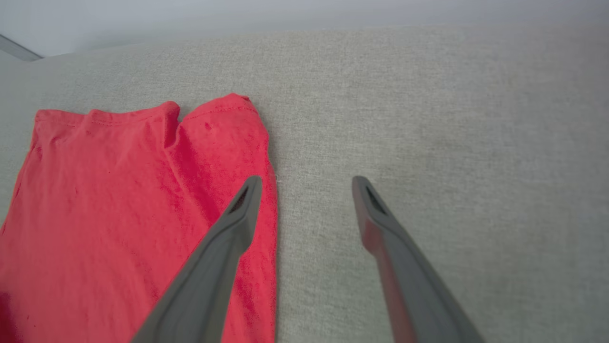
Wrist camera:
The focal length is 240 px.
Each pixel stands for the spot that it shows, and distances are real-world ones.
- What distance is there between point (284,161) and point (505,12)? No need to be exact.
- 371 mm
- what's the real distance point (103,160) to point (293,324)
No need to be exact.
- 242 mm
- From where the camera stands, is point (196,67) or point (315,153) closer?
- Point (315,153)
- the depth at point (293,324)? No need to be exact.
- 156 mm
- If I'm looking through this camera, how far away is point (284,161)? No need to be exact.
- 196 mm
- Does the camera see point (505,12) at a greater distance than point (103,160)? (yes/no)
- Yes
